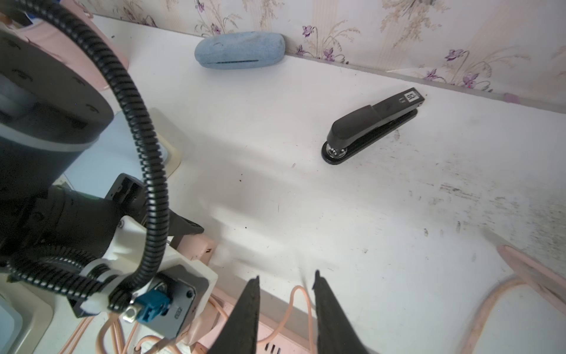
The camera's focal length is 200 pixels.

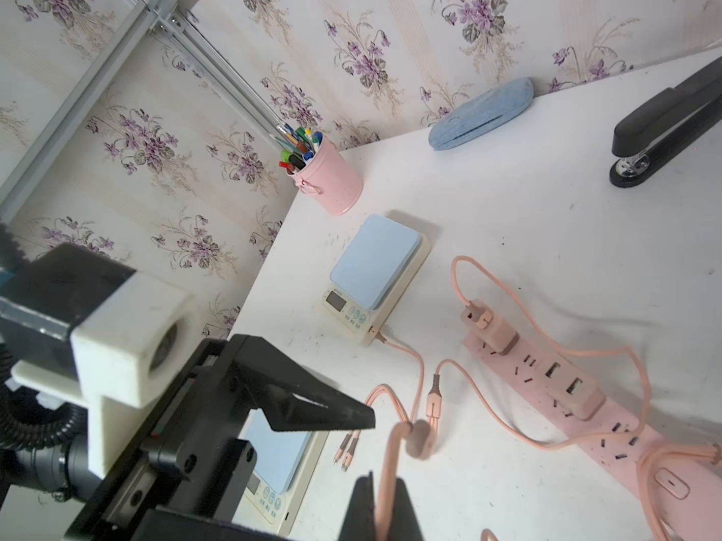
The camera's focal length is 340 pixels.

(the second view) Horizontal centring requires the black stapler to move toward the left.
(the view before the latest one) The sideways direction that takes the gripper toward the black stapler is right.
